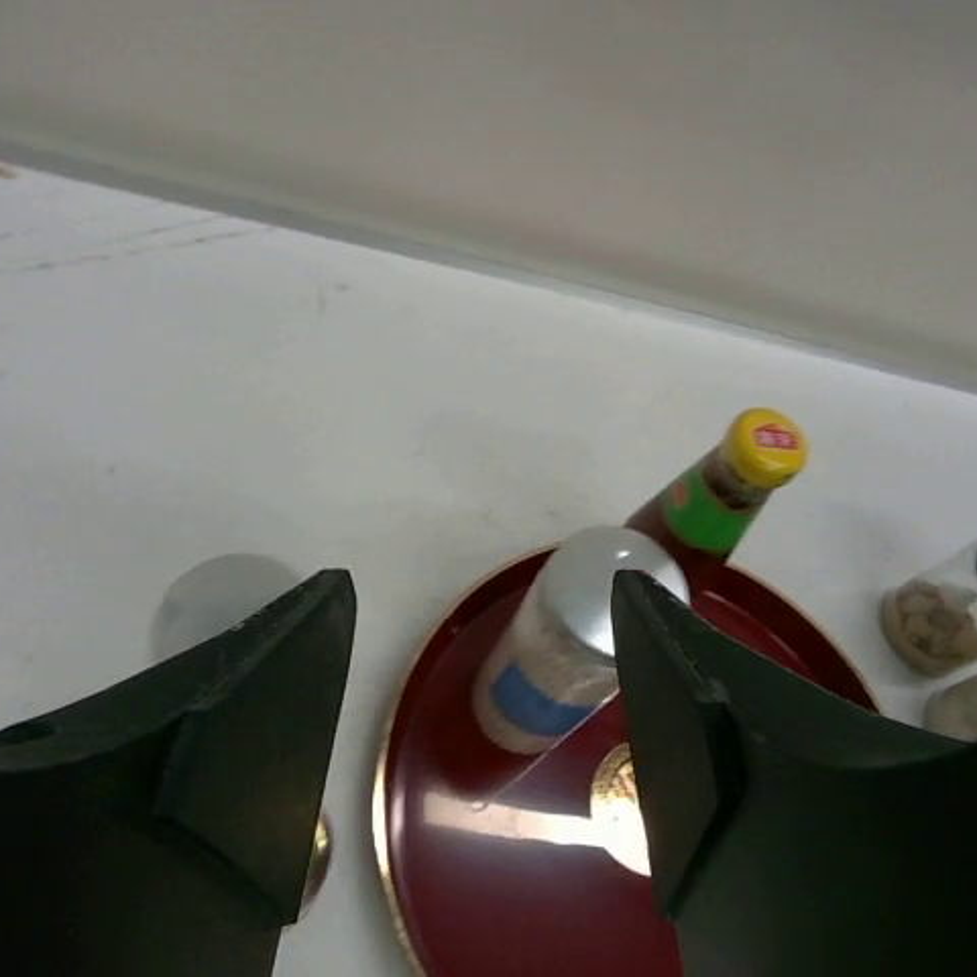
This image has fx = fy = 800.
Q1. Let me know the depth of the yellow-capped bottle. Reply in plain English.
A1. The scene depth at the yellow-capped bottle is 14 in.

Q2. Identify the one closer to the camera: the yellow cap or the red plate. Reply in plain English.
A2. Comparing how far the yellow cap and the red plate are from the camera, the nearer is the yellow cap.

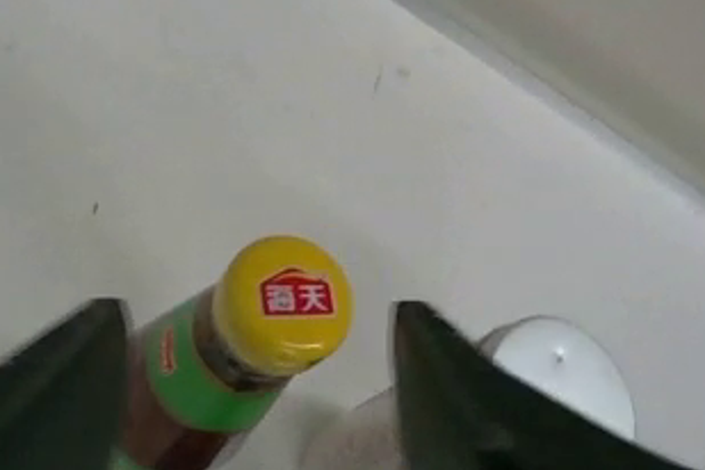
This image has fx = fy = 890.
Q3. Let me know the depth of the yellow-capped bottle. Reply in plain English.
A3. The scene depth at the yellow-capped bottle is 9 in.

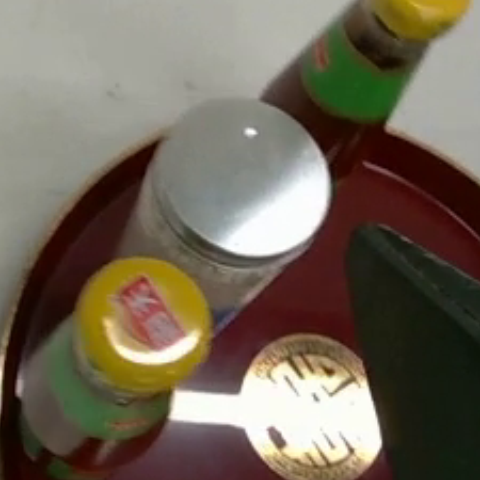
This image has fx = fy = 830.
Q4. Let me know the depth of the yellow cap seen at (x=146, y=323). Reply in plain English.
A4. The scene depth at the yellow cap seen at (x=146, y=323) is 8 in.

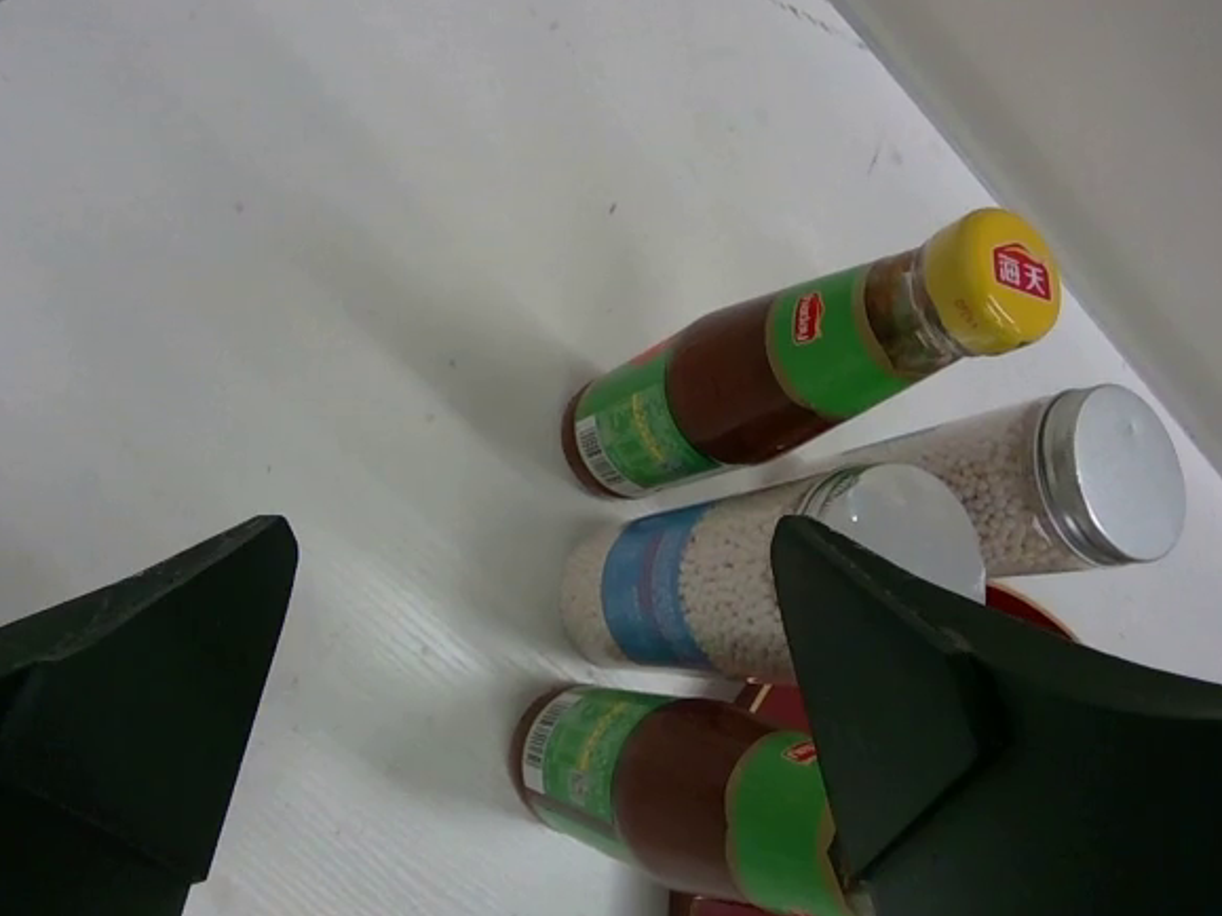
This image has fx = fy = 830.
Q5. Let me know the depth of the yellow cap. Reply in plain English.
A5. The scene depth at the yellow cap is 7 in.

